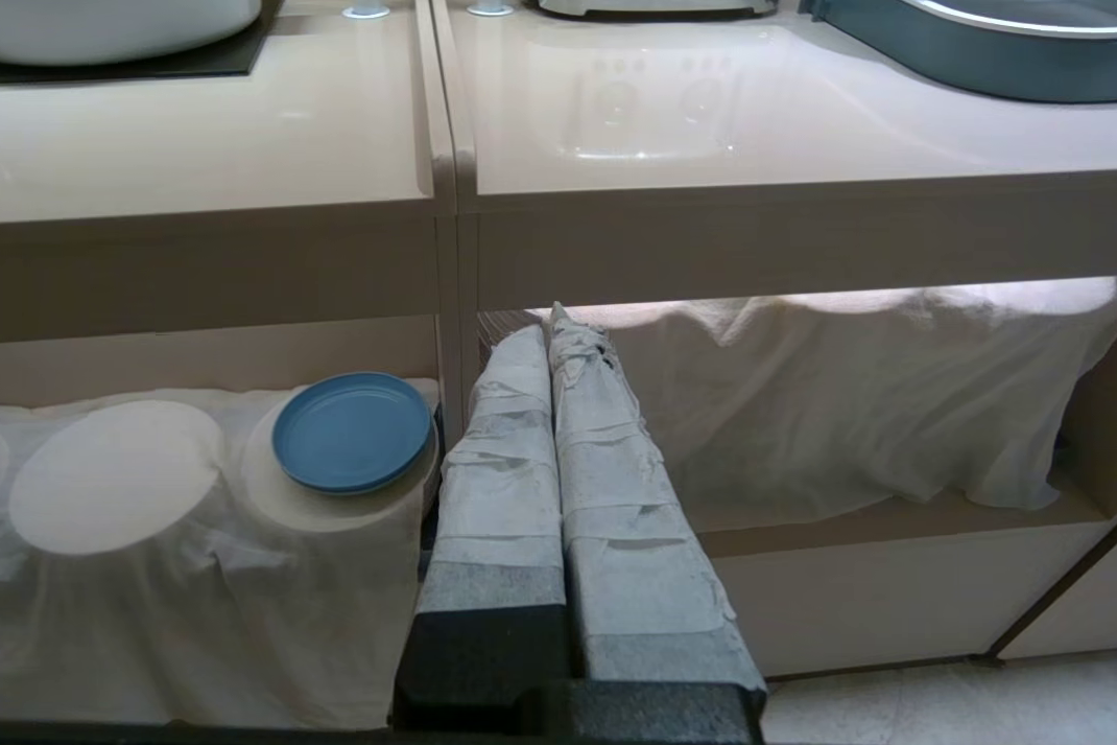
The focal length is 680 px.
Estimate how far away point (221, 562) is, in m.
0.75
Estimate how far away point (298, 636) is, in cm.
79.9
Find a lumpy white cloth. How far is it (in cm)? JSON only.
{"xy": [835, 400], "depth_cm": 78.1}
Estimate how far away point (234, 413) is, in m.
0.88
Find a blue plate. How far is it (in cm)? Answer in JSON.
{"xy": [352, 424], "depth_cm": 84.5}
